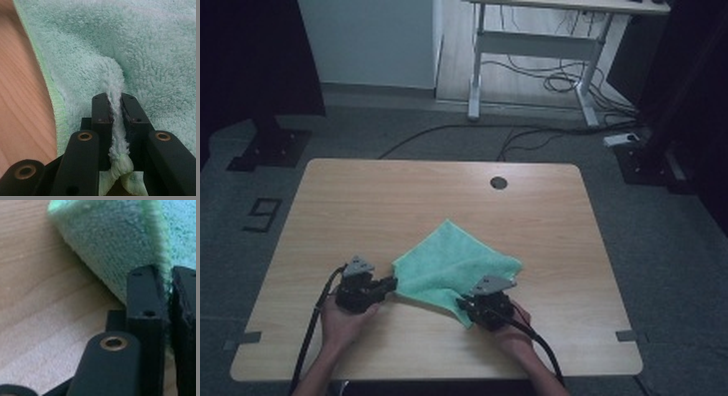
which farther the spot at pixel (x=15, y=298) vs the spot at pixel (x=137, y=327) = spot at pixel (x=15, y=298)
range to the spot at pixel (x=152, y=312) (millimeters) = 83
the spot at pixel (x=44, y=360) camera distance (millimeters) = 119
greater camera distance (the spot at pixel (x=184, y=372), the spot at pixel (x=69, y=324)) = spot at pixel (x=69, y=324)
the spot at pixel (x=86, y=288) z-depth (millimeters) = 138
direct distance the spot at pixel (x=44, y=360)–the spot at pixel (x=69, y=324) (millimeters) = 17
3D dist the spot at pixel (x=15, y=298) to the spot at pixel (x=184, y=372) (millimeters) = 75
